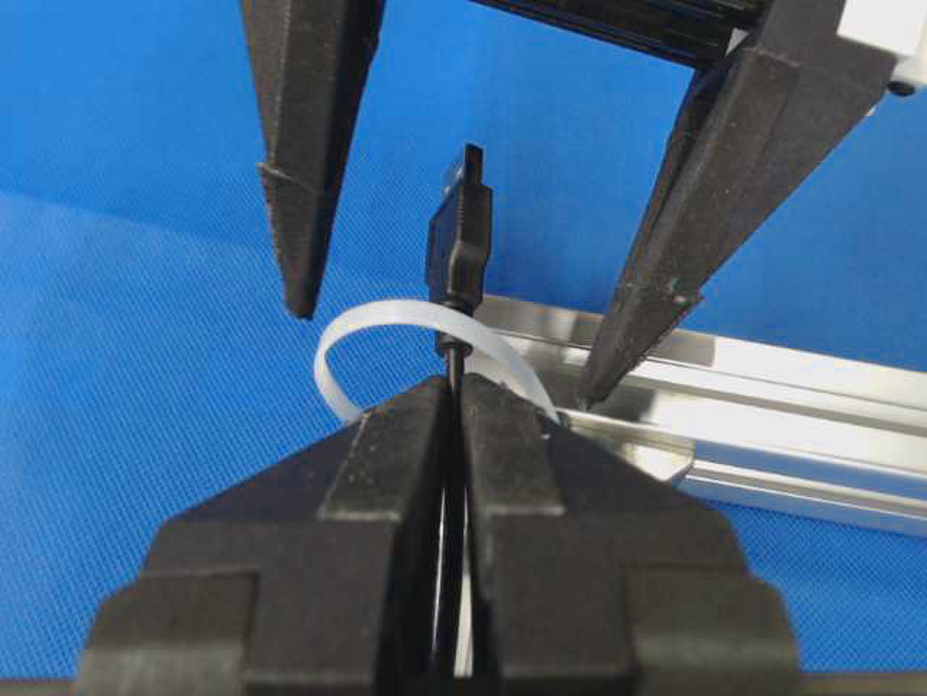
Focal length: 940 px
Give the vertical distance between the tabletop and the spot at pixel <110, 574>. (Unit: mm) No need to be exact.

0 millimetres

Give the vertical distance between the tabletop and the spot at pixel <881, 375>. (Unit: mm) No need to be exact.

30 millimetres

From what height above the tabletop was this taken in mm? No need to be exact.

201 millimetres

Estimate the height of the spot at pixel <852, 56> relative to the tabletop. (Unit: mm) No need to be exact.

125 millimetres

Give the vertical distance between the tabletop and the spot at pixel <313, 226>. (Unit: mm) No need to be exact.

86 millimetres

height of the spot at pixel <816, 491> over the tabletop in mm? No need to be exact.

16 millimetres

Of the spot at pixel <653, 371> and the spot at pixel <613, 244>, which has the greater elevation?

the spot at pixel <653, 371>

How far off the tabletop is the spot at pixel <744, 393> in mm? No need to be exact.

28 millimetres

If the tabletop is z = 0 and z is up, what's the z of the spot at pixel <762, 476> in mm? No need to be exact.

17 millimetres

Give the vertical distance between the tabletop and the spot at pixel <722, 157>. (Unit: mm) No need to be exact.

110 millimetres

